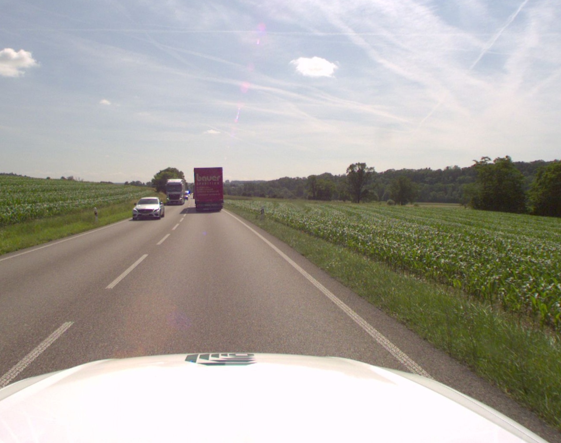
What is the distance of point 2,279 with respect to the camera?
7.34 meters

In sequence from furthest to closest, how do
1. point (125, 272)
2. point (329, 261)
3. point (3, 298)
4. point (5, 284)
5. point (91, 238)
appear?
point (91, 238) → point (329, 261) → point (125, 272) → point (5, 284) → point (3, 298)

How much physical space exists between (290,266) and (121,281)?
349 cm

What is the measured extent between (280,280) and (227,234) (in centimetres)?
904

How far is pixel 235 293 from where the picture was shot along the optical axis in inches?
259

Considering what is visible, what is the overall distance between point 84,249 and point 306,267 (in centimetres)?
669

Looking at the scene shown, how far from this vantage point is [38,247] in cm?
1232

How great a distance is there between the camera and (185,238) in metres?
14.8

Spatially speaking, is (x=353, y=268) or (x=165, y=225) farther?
(x=165, y=225)

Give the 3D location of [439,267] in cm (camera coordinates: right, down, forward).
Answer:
(405, 116, 1211)

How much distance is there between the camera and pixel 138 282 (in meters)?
7.21

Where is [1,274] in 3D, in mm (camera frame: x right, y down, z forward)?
(-5692, 1077, 7864)

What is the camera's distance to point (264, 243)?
1325cm

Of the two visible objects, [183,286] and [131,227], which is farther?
[131,227]

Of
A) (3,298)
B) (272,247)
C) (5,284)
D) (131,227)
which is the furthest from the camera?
(131,227)

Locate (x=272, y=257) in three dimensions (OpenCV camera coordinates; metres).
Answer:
(-0.30, 0.85, 10.41)

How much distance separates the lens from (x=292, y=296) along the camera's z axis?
21.2 feet

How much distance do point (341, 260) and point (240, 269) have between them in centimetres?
218

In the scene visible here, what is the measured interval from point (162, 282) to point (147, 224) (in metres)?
15.7

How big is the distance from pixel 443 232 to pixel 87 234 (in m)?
18.5

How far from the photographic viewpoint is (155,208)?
87.9ft

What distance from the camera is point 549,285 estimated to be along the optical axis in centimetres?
878

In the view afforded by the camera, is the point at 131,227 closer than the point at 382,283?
No
